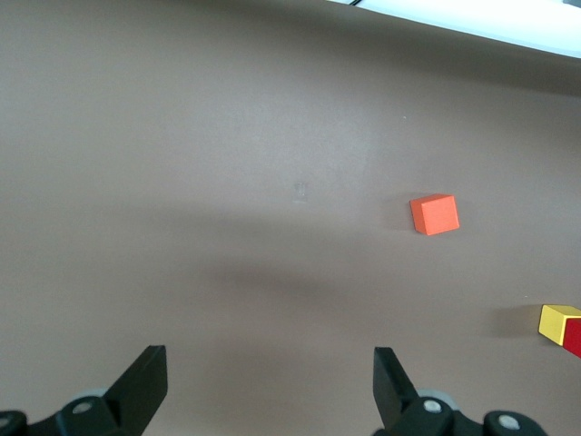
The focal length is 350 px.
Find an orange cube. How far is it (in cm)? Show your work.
Location: (434, 213)
Edges: (413, 219), (455, 209)
Size in pixels = sqrt((455 - 413)^2 + (219 - 209)^2) = 43 px
Physical size: about 6.1 cm
Distance = focal length * physical size / size in pixels = 350 * 6.1 / 43 = 49.7 cm
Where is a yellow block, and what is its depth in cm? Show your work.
Location: (554, 315)
Edges: (547, 336), (565, 305)
Size in pixels = sqrt((565 - 547)^2 + (336 - 305)^2) = 36 px
Physical size: about 6.0 cm
Distance = focal length * physical size / size in pixels = 350 * 6.0 / 36 = 58.3 cm
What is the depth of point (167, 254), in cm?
55.7
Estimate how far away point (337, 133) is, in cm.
53.9
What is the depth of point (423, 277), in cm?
57.1
